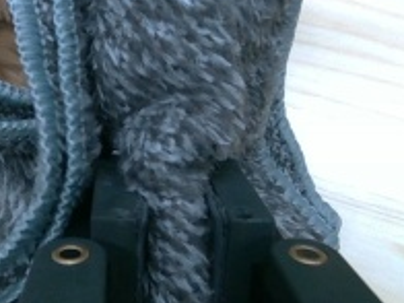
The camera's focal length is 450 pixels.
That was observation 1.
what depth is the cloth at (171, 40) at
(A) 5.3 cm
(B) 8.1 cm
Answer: B
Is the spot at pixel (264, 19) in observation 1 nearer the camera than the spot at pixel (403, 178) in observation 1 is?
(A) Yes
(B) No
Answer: A
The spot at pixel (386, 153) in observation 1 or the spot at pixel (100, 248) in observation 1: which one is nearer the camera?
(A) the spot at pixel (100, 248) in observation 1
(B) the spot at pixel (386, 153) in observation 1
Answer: A
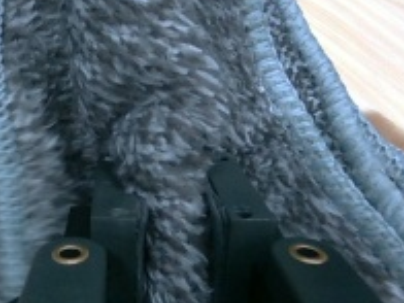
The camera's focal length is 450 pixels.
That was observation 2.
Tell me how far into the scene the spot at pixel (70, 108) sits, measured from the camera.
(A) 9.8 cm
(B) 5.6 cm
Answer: A
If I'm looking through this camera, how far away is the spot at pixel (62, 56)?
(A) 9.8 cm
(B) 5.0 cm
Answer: A
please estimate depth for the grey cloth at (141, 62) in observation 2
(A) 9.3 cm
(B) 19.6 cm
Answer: A
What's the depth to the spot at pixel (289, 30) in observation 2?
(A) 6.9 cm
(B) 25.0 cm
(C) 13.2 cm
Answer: C
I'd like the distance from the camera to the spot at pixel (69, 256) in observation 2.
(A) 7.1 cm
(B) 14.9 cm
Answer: A
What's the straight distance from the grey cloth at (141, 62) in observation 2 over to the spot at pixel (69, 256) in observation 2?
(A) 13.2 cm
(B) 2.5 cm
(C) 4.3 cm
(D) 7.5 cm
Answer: C
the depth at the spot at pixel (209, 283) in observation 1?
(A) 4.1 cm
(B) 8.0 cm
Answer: B
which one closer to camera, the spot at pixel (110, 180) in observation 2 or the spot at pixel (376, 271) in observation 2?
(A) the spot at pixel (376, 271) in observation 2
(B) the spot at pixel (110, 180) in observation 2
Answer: B
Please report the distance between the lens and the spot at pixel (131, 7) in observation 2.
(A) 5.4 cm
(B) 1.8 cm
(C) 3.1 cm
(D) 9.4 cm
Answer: D
